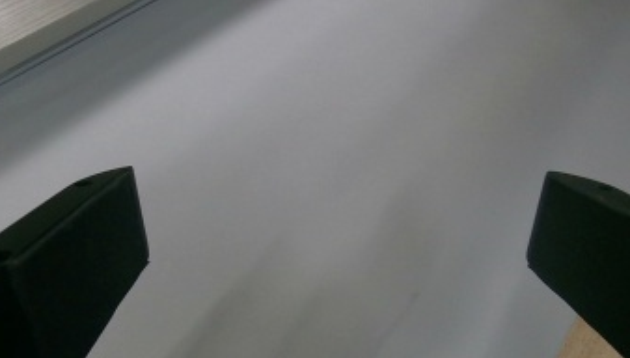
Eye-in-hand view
The camera's distance to pixel [558, 58] comes out to 20.9 cm.
In terms of distance to the camera, between pixel [530, 94] and pixel [13, 207] the larger belongs to pixel [530, 94].
Pixel [207, 101] is more remote from the camera than pixel [407, 293] by 4.5 cm.
Pixel [263, 21] sits 21.4 cm from the camera.
The real-world distance between pixel [263, 21] and pixel [558, 58] is approximately 15.3 cm.
The image puts pixel [582, 304] at a depth of 7.4 cm.
